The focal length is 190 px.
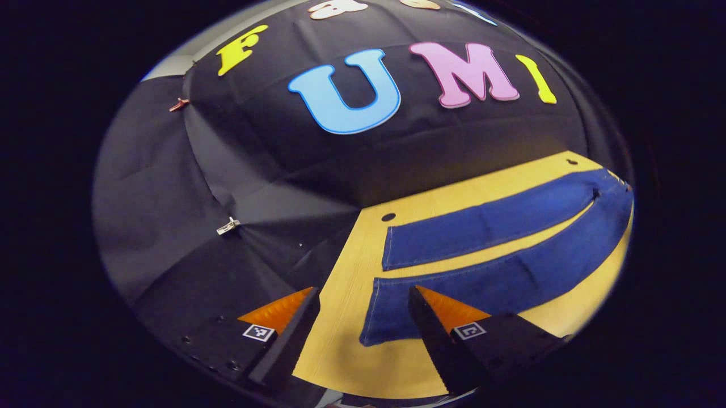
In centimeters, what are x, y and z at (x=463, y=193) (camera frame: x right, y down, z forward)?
(37.0, -5.9, 59.3)

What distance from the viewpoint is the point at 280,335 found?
0.064 metres

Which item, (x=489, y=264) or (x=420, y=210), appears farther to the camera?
(x=420, y=210)

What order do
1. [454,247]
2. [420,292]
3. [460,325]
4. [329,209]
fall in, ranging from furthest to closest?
[329,209] > [454,247] > [420,292] > [460,325]

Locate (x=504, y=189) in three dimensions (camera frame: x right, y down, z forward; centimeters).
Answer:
(49.2, -7.1, 48.6)

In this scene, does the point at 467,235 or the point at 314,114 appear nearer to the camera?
the point at 467,235

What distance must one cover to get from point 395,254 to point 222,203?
2.512 ft

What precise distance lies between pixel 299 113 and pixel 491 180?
775mm

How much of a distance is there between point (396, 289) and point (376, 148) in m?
0.508

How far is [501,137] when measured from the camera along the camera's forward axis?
0.507 meters

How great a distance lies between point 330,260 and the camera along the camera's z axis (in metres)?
0.834

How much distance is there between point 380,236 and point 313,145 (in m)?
0.431

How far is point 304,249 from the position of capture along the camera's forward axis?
0.819 meters

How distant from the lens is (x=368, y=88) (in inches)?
18.57

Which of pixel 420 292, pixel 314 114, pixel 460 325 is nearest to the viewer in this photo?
pixel 460 325

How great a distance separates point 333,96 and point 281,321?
64.7 cm

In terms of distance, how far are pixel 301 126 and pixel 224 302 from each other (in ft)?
2.499

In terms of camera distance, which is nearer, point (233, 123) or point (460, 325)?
point (460, 325)

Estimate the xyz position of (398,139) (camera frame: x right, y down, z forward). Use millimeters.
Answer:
(124, -267, 580)

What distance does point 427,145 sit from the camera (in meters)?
0.581

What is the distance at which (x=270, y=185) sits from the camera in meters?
0.712

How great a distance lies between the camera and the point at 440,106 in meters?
0.485

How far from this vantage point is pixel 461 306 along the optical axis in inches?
3.64
